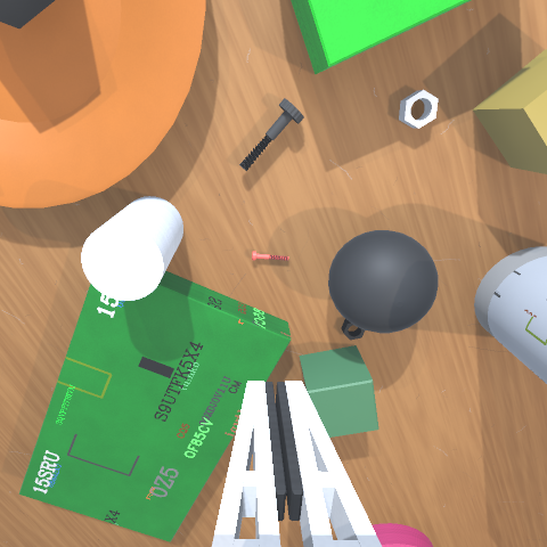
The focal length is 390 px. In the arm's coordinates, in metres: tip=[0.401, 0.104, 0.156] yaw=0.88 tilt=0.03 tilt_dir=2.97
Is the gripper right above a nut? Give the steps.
Nut: pixel (351, 334)
Going straight down, the gripper lands at: (257, 234)
Offset right in the picture ≈ 0.064 m
Offset up in the picture ≈ -0.066 m
Picture right, in the arm's axes = (cos(yaw), sin(yaw)) = (cos(0.88), sin(0.88)) = (0.637, 0.771)
Picture up, in the arm's axes = (-sin(yaw), cos(yaw)) = (-0.771, 0.637)
Move = offset right × picture right + offset up × picture up = 0.064 × (0.637, 0.771) + (-0.066) × (-0.771, 0.637) = (0.092, 0.007) m
Goal = tip + move = (0.401, 0.104) + (0.092, 0.007) = (0.493, 0.111) m
Length of the move = √(0.092² + 0.007²) = 0.092 m
Lined up (within 0.02 m)? 0.092 ≥ 0.02, so no
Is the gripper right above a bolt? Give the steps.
Bolt: pixel (268, 256)
Going straight down, the gripper lands at: (257, 234)
Offset right in the picture ≈ 0.007 m
Offset up in the picture ≈ -0.013 m
Picture right, in the arm's axes = (cos(yaw), sin(yaw)) = (cos(0.88), sin(0.88)) = (0.637, 0.771)
Picture up, in the arm's axes = (-sin(yaw), cos(yaw)) = (-0.771, 0.637)
Move = offset right × picture right + offset up × picture up = 0.007 × (0.637, 0.771) + (-0.013) × (-0.771, 0.637) = (0.014, -0.003) m
Goal = tip + move = (0.401, 0.104) + (0.014, -0.003) = (0.415, 0.101) m
Length of the move = √(0.014² + (-0.003)²) = 0.014 m
Lined up (within 0.02 m)? 0.014 < 0.02, so yes
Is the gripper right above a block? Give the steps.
Block: pixel (341, 390)
Going straight down, the gripper lands at: (257, 234)
Offset right in the picture ≈ 0.052 m
Offset up in the picture ≈ -0.084 m
Picture right, in the arm's axes = (cos(yaw), sin(yaw)) = (cos(0.88), sin(0.88)) = (0.637, 0.771)
Picture up, in the arm's axes = (-sin(yaw), cos(yaw)) = (-0.771, 0.637)
Move = offset right × picture right + offset up × picture up = 0.052 × (0.637, 0.771) + (-0.084) × (-0.771, 0.637) = (0.098, -0.013) m
Goal = tip + move = (0.401, 0.104) + (0.098, -0.013) = (0.499, 0.091) m
Length of the move = √(0.098² + (-0.013)²) = 0.099 m
Lined up (within 0.02 m)? 0.099 ≥ 0.02, so no
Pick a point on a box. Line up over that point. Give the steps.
Box: pixel (149, 402)
Going straight down, the gripper lands at: (257, 234)
Offset right in the picture ≈ -0.069 m
Offset up in the picture ≈ -0.110 m
Picture right, in the arm's axes = (cos(yaw), sin(yaw)) = (cos(0.88), sin(0.88)) = (0.637, 0.771)
Picture up, in the arm's axes = (-sin(yaw), cos(yaw)) = (-0.771, 0.637)
Move = offset right × picture right + offset up × picture up = -0.069 × (0.637, 0.771) + (-0.110) × (-0.771, 0.637) = (0.041, -0.123) m
Goal = tip + move = (0.401, 0.104) + (0.041, -0.123) = (0.442, -0.019) m
Length of the move = √(0.041² + (-0.123)²) = 0.130 m
Lined up already (within 0.02 m)? 0.130 ≥ 0.02, so no
